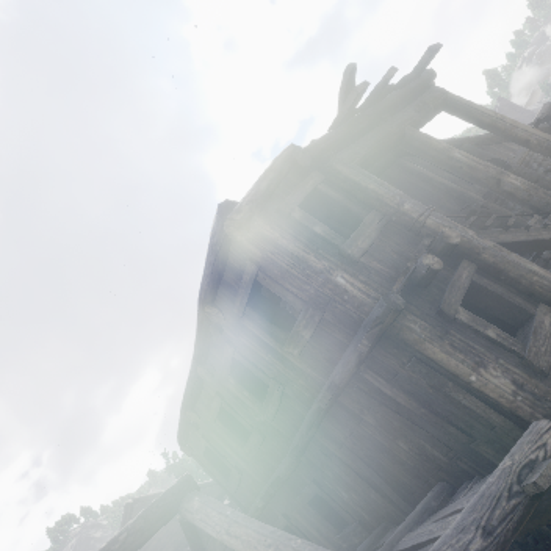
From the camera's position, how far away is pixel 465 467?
745 centimetres

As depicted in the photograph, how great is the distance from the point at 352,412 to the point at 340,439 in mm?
880

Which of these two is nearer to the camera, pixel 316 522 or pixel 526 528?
pixel 526 528

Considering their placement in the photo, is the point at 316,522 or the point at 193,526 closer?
the point at 193,526

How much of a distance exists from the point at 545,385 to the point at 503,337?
77 cm

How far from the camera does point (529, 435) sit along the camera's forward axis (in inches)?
218

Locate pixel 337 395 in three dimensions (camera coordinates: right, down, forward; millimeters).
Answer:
(991, 1967, 8273)

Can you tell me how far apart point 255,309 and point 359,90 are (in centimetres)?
409

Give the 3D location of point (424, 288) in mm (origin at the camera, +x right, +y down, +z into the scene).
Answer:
(2154, 200, 7483)

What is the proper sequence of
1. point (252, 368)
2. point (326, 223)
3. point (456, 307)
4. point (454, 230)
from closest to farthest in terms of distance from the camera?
point (456, 307), point (454, 230), point (252, 368), point (326, 223)

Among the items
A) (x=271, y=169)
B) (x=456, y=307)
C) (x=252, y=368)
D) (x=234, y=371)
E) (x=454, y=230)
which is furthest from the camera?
(x=234, y=371)

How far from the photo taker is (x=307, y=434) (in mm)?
9385

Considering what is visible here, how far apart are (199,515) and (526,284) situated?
615 cm

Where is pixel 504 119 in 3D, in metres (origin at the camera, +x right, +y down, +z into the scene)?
(4.91, -3.35, 11.29)

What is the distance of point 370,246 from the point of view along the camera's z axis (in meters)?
7.81

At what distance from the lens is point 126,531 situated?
800 centimetres

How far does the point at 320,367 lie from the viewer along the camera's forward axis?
27.4 feet

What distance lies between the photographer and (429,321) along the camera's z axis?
7032mm

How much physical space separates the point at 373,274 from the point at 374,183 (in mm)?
1912

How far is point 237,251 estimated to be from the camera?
26.5ft

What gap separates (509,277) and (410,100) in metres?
5.87

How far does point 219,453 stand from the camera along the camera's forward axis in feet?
41.9

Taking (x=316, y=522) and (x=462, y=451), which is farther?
(x=316, y=522)
